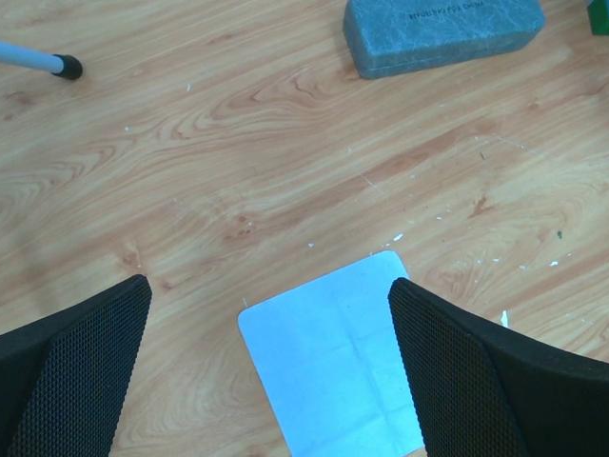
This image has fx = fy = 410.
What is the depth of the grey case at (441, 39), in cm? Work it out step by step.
Real span: about 16.0 cm
Opposite edges: (346, 39), (531, 39)
Apparent span = 531 - 346 = 185 px
Depth = focal length * real span / apparent span = 410 * 16.0 / 185 = 35.5 cm
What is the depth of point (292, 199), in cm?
33.5
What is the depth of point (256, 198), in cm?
33.4
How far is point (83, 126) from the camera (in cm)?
34.8
